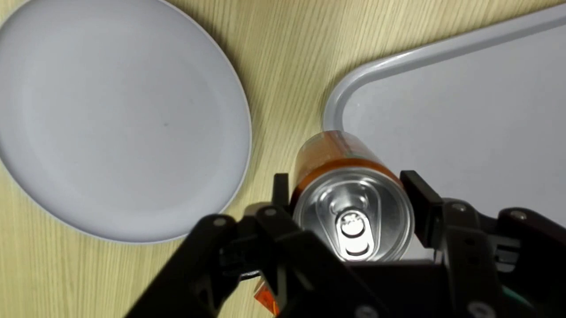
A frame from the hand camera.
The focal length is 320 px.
Check whether the distance from the camera to the spot at (203, 188) is below 20 cm.
no

Check whether the distance from the camera to the spot at (553, 132) is below 10 cm.
no

Check whether the distance from the camera to the spot at (419, 69) is below 71 cm.
yes

Check whether the distance from the camera to the spot at (429, 79) is below 12 cm.
no

Check whether the distance from the camera to the spot at (5, 159) is below 65 cm.
yes

Check whether the distance from the camera to the spot at (57, 52) is below 63 cm.
yes

